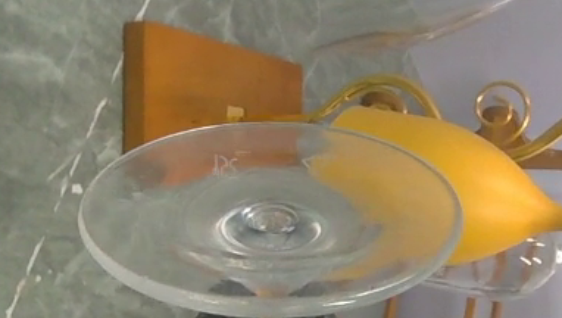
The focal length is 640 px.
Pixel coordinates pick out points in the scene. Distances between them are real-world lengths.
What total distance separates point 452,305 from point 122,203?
800 mm

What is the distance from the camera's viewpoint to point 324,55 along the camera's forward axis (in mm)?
692

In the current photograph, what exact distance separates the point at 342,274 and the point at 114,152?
0.350m

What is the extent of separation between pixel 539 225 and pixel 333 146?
19.4 cm

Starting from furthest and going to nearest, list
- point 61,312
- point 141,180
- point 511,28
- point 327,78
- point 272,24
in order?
point 511,28 > point 327,78 > point 272,24 > point 61,312 > point 141,180

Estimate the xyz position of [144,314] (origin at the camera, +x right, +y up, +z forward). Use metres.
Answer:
(-0.098, -0.112, 0.454)

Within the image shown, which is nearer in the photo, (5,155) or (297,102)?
(5,155)

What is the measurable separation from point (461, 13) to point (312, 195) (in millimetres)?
235

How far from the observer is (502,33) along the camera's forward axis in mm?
832

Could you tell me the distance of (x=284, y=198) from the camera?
0.403 ft

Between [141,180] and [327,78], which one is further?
[327,78]

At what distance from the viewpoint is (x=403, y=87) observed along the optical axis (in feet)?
1.454

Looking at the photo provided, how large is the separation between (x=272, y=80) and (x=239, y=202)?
17.68 inches

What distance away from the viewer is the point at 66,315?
394 millimetres

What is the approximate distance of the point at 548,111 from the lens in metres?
0.936

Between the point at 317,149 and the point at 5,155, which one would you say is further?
the point at 5,155

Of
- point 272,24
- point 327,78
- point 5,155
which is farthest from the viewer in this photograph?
point 327,78

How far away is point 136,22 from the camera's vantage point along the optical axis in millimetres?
432

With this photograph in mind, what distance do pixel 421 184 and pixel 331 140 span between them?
24 millimetres

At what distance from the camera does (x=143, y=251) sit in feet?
0.352

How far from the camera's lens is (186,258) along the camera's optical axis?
0.107 metres

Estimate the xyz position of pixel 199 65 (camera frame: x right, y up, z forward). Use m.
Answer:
(-0.059, 0.067, 0.474)

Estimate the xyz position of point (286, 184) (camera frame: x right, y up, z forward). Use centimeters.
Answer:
(0.1, -0.5, 12.7)
